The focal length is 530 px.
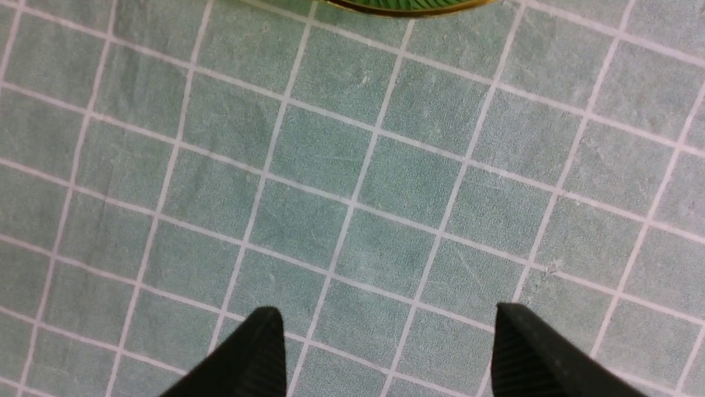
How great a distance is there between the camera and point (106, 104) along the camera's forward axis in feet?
0.938

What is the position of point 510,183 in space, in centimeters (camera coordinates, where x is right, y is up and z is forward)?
(8.2, 0.8, 27.6)

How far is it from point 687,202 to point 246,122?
231 mm

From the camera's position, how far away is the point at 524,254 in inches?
10.96

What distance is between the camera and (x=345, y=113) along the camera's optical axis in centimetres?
27.7

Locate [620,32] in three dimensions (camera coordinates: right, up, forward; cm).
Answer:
(13.3, 8.2, 26.2)

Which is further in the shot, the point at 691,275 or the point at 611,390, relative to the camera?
the point at 691,275

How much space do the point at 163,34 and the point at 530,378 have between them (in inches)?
9.97

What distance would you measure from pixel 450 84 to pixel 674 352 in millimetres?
185

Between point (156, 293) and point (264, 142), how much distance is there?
0.339 feet

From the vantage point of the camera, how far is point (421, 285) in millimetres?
284

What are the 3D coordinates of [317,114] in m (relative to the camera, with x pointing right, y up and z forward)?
(-0.018, 0.043, 0.278)

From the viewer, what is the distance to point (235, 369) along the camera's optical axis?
0.290 feet

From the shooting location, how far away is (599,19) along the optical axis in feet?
0.860

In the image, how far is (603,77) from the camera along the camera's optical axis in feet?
0.872

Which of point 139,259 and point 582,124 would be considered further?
point 139,259

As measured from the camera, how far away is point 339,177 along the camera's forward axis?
28.1 cm

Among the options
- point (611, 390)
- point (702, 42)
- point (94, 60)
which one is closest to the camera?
point (611, 390)

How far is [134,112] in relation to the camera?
0.936ft

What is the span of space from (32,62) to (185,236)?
0.120 meters

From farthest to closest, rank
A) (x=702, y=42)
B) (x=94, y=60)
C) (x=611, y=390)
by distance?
(x=94, y=60) → (x=702, y=42) → (x=611, y=390)

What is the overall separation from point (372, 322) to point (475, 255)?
0.066 metres
